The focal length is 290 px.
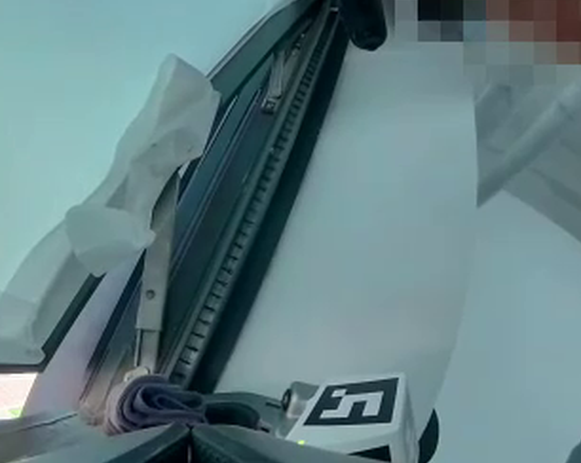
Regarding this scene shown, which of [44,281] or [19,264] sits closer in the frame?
[19,264]

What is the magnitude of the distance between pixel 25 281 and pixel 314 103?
455mm

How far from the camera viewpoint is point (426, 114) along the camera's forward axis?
50.0 cm

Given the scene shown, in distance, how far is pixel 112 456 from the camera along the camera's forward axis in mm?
55

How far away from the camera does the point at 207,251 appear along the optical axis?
1.038 feet

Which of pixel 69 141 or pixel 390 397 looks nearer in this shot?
pixel 390 397

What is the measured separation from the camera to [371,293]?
34.6 cm

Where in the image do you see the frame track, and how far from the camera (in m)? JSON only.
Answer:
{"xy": [243, 164], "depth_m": 0.375}

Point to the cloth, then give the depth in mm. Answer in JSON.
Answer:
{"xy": [154, 407], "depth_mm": 177}

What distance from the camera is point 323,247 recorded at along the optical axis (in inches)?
14.62

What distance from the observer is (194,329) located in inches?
10.99

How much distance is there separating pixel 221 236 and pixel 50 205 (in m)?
0.18

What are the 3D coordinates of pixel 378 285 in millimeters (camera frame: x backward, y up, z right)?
(-350, -61, 106)

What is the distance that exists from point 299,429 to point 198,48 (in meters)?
0.43

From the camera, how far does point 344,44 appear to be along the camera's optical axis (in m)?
0.53

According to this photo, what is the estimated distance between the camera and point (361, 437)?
0.12 meters

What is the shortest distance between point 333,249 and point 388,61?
418mm

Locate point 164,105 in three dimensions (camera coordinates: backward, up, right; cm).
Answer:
(-29.5, 14.8, -13.1)

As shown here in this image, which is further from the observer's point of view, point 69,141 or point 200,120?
point 200,120
